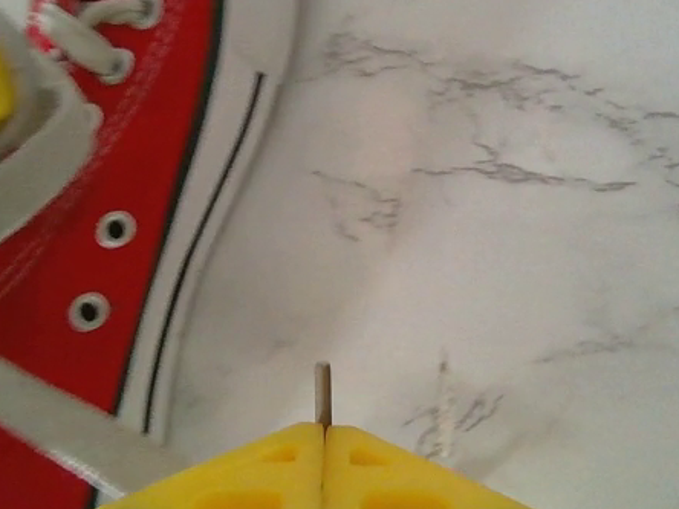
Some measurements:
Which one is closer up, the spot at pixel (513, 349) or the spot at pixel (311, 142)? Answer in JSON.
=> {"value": "spot at pixel (513, 349)"}
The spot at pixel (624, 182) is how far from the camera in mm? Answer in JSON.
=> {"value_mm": 125}
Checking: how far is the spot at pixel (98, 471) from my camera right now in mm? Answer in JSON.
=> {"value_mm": 106}
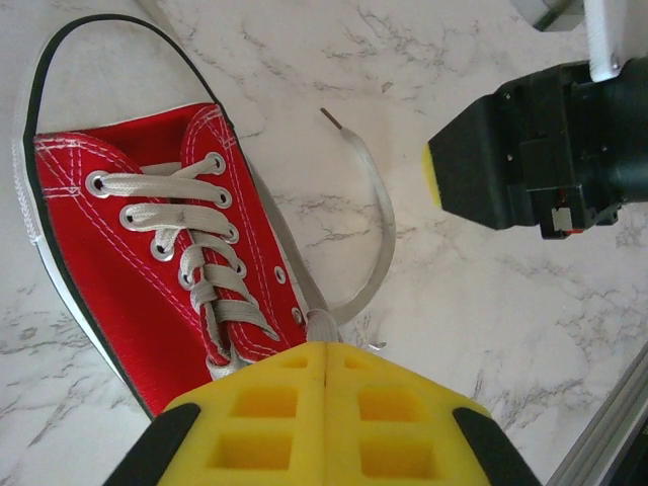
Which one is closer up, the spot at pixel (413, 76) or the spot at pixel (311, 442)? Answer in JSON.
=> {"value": "spot at pixel (311, 442)"}
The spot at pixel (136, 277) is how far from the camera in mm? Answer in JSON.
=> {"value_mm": 149}
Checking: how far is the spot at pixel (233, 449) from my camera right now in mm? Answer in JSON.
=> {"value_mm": 61}
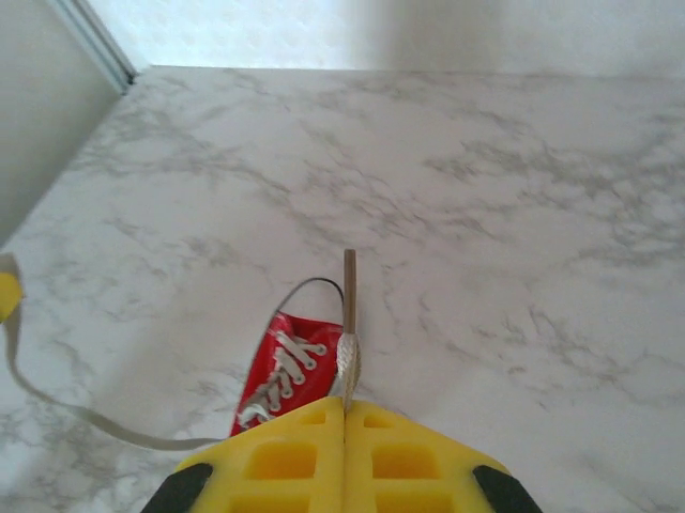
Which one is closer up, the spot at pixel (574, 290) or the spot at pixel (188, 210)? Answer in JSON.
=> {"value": "spot at pixel (574, 290)"}
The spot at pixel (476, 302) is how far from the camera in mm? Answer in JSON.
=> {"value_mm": 404}
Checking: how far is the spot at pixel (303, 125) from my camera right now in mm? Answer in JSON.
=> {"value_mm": 589}
